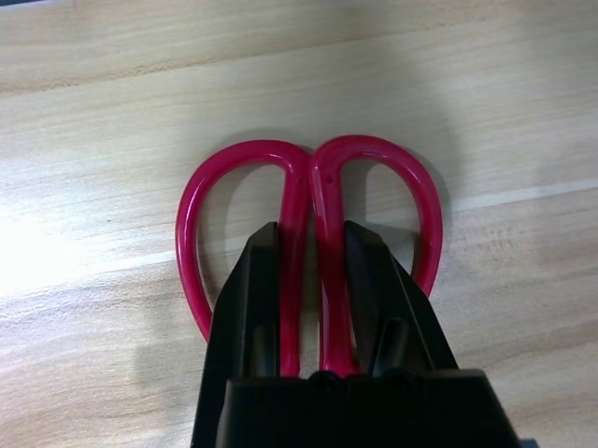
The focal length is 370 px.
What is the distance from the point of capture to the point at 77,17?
13.4cm

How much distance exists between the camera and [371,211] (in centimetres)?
14.5

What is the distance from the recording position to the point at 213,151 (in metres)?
0.139

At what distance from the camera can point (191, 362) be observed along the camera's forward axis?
0.479 ft

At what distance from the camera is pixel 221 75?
136 millimetres

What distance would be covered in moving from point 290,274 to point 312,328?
23mm

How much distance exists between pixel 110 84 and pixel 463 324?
0.539 ft

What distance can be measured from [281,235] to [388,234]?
0.046m

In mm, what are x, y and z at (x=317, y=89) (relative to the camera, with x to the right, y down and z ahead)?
(7, -51, 137)

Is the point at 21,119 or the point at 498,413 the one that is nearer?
the point at 498,413

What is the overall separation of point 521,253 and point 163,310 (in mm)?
142

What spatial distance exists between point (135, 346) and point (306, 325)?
2.72 inches

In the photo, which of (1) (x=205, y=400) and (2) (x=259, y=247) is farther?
(2) (x=259, y=247)

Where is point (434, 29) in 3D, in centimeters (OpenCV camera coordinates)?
(5.0, -7.3, 13.6)

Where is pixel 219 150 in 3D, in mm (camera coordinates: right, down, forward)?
(-30, -28, 139)

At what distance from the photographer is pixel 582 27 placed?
0.136m

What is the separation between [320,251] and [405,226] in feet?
0.133

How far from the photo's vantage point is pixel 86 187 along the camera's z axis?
0.454 ft

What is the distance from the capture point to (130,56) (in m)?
0.135

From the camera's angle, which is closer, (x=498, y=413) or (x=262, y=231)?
(x=498, y=413)

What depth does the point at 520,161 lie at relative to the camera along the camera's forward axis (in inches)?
5.56
